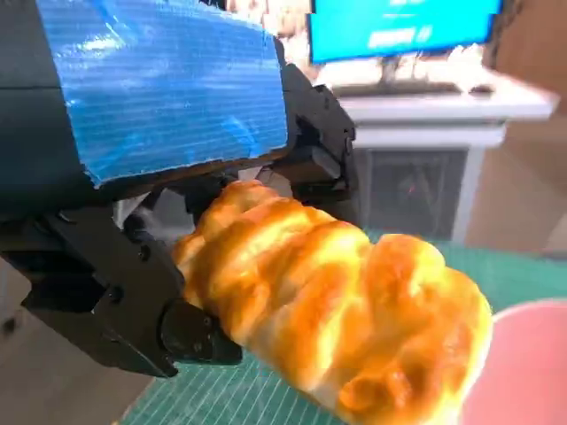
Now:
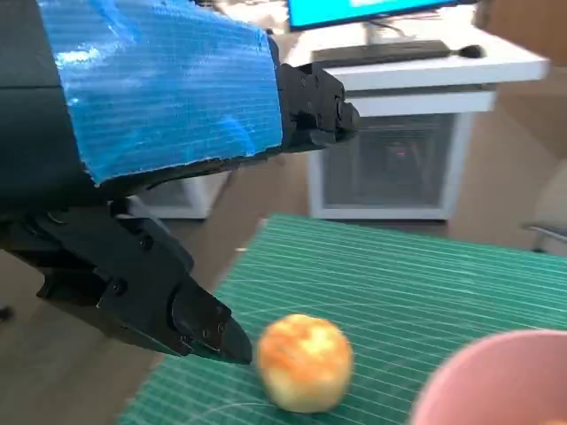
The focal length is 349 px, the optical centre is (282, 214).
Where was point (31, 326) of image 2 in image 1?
[33, 338]
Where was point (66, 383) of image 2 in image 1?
[63, 399]
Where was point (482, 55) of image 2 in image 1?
[493, 92]
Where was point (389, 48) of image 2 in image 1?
[403, 83]
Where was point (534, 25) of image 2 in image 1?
[540, 77]
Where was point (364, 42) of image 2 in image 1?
[379, 78]
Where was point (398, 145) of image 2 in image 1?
[409, 178]
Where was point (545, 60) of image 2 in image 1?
[554, 99]
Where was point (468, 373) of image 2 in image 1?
[498, 340]
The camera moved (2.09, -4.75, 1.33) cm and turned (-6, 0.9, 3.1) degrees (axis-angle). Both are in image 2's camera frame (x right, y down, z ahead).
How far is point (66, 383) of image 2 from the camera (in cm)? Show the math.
Same point in image 1: (63, 399)
Lens distortion: small
With the camera's turn undone = (63, 399) rotated by (6, -0.9, -3.1) degrees = (75, 367)
Disparity in y = 367 - 383 = -16 px
Pixels from centre = 367 - 214 = 153 px
Depth = (focal length * move down - pixels from centre * move ahead) / disparity = (349 * (-4.75) - 153 * 1.33) / (-16) = (-1657.75 - 203.49) / (-16) = -1861.24 / (-16) = 116.3 cm
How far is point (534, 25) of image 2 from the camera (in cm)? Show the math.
Same point in image 1: (540, 77)
Lens distortion: small
With the camera's turn undone = (540, 77) rotated by (6, -0.9, -3.1) degrees = (535, 20)
Disparity in y = 20 - 25 = -5 px, too small to triangulate
Estimated depth ≈ 315.1 cm
